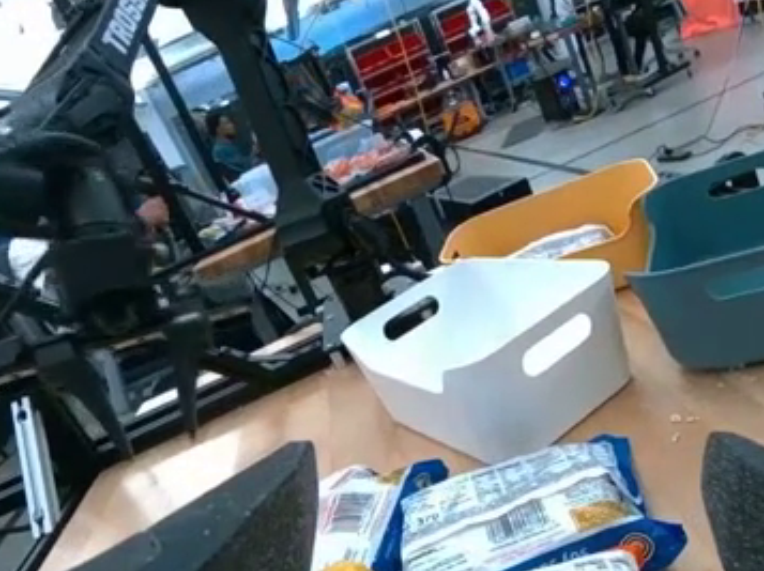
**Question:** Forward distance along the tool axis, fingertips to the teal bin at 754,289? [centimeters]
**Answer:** 29.2 cm

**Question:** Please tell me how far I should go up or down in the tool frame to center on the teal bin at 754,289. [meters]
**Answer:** 0.041 m down

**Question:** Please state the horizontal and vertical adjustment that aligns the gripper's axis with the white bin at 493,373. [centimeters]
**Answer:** 1.9 cm right, then 9.3 cm down

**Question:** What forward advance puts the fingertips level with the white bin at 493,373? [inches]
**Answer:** 11.5 in

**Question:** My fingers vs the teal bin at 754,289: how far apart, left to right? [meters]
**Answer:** 0.169 m right

